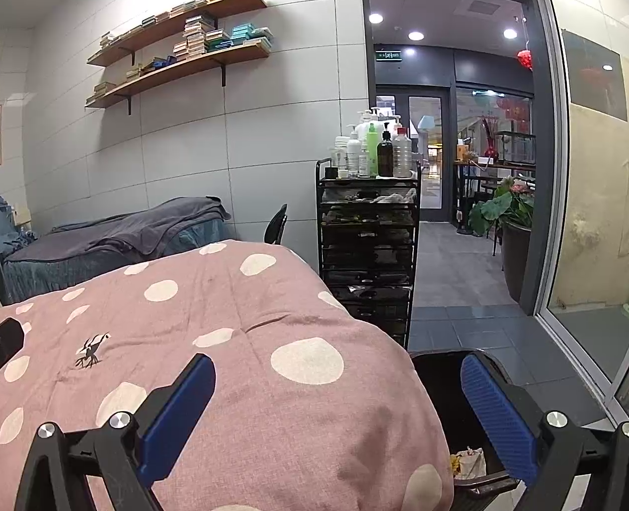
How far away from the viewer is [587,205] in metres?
1.149

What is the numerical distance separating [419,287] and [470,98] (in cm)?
319.9

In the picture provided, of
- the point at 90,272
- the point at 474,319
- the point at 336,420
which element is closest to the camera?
the point at 336,420

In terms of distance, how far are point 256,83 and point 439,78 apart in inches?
137.10

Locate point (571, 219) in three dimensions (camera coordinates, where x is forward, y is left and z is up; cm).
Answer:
(119.3, -135.5, 21.8)

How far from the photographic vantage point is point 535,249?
1.386 meters

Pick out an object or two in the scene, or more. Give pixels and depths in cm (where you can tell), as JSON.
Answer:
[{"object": "glass partition", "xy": [602, 198]}, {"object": "black trash bin", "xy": [443, 387], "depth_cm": 54.5}]

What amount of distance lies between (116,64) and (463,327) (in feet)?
8.773

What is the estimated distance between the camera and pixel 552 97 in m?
1.046

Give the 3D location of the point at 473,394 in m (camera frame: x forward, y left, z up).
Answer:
(0.093, -0.058, -0.051)

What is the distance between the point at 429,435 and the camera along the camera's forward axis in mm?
249

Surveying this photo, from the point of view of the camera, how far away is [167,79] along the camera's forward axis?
134.2 centimetres

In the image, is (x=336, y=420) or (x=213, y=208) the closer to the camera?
(x=336, y=420)

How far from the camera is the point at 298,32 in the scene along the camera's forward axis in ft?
3.970

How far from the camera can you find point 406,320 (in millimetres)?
1106

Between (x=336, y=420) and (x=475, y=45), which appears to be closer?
(x=336, y=420)

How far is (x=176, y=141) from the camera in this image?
1499 mm

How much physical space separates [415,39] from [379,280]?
13.233 feet
